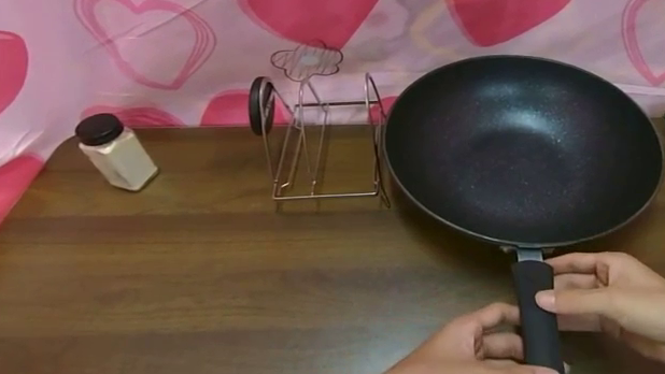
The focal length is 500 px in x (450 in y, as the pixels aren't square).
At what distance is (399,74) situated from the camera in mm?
652

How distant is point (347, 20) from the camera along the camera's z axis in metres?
0.569

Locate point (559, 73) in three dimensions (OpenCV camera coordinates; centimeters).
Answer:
(29.5, -16.1, 60.1)

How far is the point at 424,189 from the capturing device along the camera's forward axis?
614 millimetres

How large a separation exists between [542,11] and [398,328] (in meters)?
0.423

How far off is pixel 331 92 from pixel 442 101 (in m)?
0.151

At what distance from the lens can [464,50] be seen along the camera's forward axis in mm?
616

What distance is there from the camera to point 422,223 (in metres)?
0.586

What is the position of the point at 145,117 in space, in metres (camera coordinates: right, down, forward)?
(-0.245, -0.108, 0.726)

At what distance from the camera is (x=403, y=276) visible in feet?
1.775

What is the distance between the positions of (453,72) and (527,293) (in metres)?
0.372

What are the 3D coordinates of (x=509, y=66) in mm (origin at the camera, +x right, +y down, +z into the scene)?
(239, -180, 639)

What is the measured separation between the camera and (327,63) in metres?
0.638

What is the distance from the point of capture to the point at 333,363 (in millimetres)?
497

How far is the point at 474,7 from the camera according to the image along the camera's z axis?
0.548 meters

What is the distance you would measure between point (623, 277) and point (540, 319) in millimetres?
74
